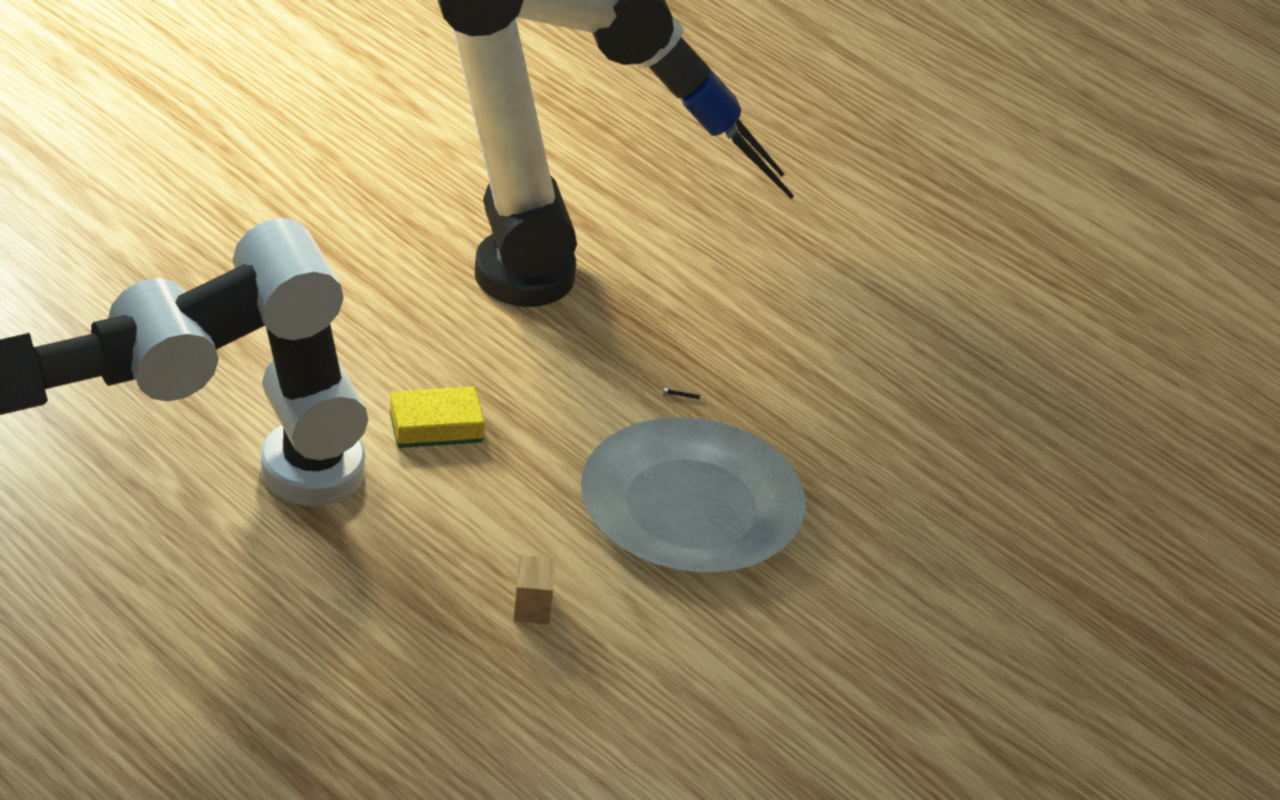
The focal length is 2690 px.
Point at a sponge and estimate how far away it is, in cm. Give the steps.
Location: (436, 417)
Edge pixels: (391, 420), (482, 414)
Size in the image = sqrt((482 - 391)^2 + (420 - 414)^2) = 91 px
Actual size: about 11.0 cm
Distance = focal length * actual size / size in the image = 2690 * 11.0 / 91 = 325.2 cm
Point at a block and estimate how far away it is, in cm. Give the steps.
Location: (534, 589)
Edge pixels: (531, 622), (537, 557)
Size in the image = sqrt((537 - 531)^2 + (622 - 557)^2) = 65 px
Actual size: about 7.4 cm
Distance = focal length * actual size / size in the image = 2690 * 7.4 / 65 = 306.2 cm
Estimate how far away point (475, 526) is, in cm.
314.9
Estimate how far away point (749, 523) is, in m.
3.20
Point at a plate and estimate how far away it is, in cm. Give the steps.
Location: (693, 494)
Edge pixels: (581, 480), (804, 508)
Size in the image = sqrt((804 - 581)^2 + (508 - 480)^2) = 225 px
Actual size: about 26.8 cm
Distance = focal length * actual size / size in the image = 2690 * 26.8 / 225 = 320.4 cm
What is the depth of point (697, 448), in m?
3.28
